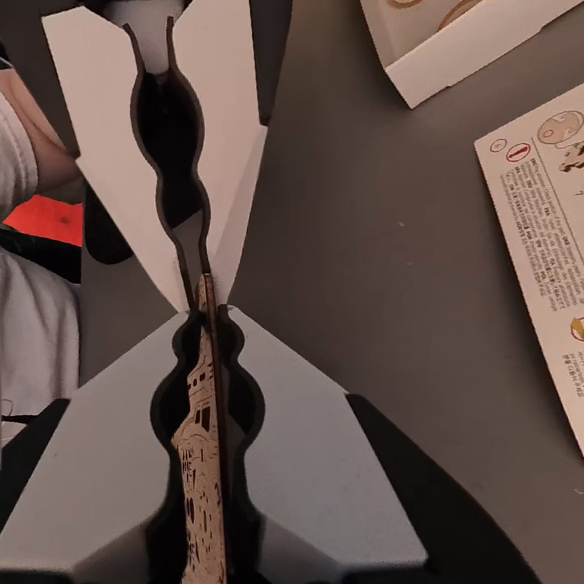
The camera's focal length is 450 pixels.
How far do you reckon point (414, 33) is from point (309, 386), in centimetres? 24.1 centimetres
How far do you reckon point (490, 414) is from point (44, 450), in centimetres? 17.6 centimetres
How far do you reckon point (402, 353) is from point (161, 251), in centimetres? 12.9 centimetres
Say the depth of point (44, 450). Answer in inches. 2.9 inches
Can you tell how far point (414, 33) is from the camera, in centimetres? 27.5 centimetres
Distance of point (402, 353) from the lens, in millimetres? 223 millimetres
